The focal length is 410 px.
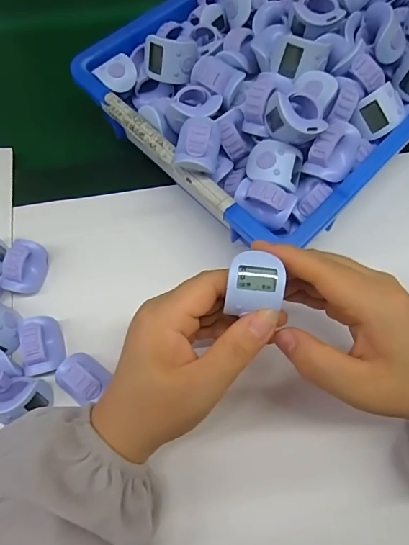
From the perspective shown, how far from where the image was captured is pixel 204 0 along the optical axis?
1.201 feet

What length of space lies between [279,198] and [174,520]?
0.752 ft

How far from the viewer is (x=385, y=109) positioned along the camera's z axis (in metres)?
0.298

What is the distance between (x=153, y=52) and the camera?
12.32 inches

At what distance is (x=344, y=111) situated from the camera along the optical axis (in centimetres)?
29.6

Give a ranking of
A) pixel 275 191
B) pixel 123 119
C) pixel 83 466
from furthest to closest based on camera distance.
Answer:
pixel 123 119, pixel 275 191, pixel 83 466

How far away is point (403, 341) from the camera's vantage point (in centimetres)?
21.2

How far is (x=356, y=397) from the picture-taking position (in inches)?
8.34

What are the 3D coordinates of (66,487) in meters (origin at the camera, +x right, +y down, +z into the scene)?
(-0.070, 0.109, 0.203)

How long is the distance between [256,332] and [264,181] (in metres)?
0.118

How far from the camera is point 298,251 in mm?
225

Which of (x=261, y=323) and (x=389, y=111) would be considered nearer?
(x=261, y=323)

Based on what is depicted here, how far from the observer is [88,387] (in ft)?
0.894

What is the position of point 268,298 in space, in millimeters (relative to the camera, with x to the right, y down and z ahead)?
(35, 14, 219)

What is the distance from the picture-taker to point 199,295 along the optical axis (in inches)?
8.78

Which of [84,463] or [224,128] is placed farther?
[224,128]

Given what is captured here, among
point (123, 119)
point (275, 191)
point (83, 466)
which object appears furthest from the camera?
point (123, 119)

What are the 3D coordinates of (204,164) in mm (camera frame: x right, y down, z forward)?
(0, -72, 272)

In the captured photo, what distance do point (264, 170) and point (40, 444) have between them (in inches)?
8.68

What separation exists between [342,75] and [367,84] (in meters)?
0.019

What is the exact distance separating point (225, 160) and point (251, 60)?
0.279ft

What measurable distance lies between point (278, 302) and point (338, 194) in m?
0.103

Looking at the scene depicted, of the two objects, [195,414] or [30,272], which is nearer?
[195,414]
